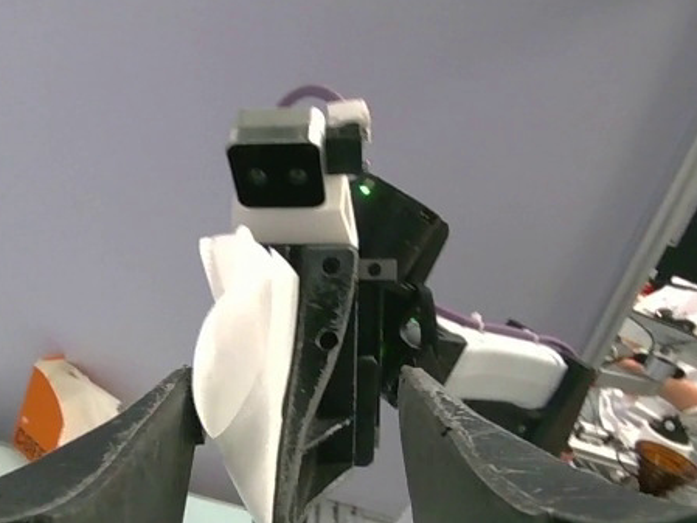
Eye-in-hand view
Q: How far from the camera would you say the spot at column 83, row 394 is? No need to be exact.
A: 33 inches
Q: How far from the camera would you say the spot at column 393, row 356 is? No need to be exact.
A: 15 inches
Q: How far from the camera would you say the spot at column 576, row 275 is? No need to be exact.
A: 34 inches
